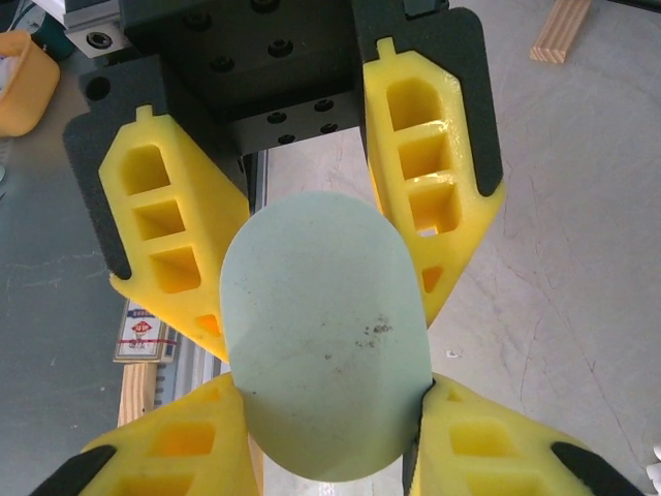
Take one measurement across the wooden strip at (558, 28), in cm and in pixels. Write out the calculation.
Real size: about 2.9 cm
Endpoints: (545, 22), (575, 36)
Size in pixels = sqrt((575 - 545)^2 + (36 - 22)^2) = 33 px
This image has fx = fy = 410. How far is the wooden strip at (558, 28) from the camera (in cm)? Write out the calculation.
Depth = focal length * real size / size in pixels = 410 * 2.9 / 33 = 36.0 cm
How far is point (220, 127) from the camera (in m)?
0.130
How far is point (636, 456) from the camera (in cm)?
25.2
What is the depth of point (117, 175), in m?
0.089
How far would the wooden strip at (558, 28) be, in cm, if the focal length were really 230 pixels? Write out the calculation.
Depth = focal length * real size / size in pixels = 230 * 2.9 / 33 = 20.2 cm
